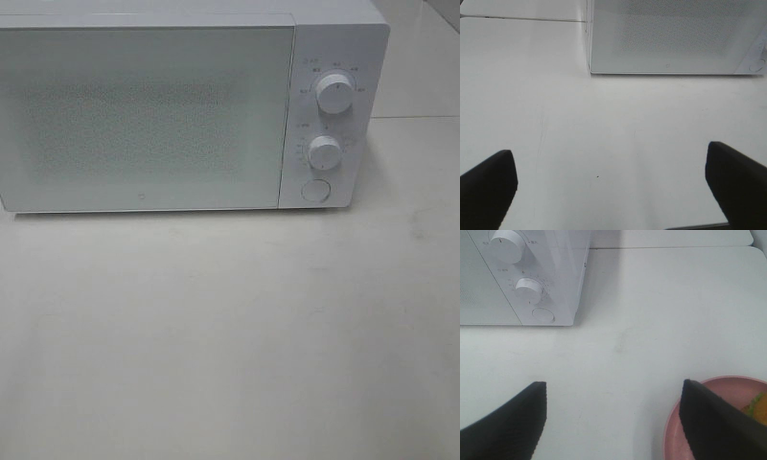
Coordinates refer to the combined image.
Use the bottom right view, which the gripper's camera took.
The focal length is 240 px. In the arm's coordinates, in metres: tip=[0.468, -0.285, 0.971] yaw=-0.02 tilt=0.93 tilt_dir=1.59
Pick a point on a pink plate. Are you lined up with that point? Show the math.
Pink plate: pixel (736, 387)
Where the gripper would land if lowered vertically: (619, 453)
Offset right in the image ≈ 0.166 m
Offset up in the image ≈ 0.079 m
Image right, in the arm's axes = (cos(yaw), sin(yaw)) = (cos(-0.02), sin(-0.02)) = (1.000, -0.020)
Image up, in the arm's axes = (-sin(yaw), cos(yaw)) = (0.020, 1.000)
Move = offset right * image right + offset up * image up = 0.166 * (1.000, -0.020) + 0.079 * (0.020, 1.000) = (0.168, 0.076) m
Target = tip + move = (0.468, -0.285) + (0.168, 0.076) = (0.636, -0.209) m
Distance to move = sqrt(0.168^2 + 0.076^2) = 0.184 m
Lined up (within 0.02 m)? 0.184 >= 0.02, so no
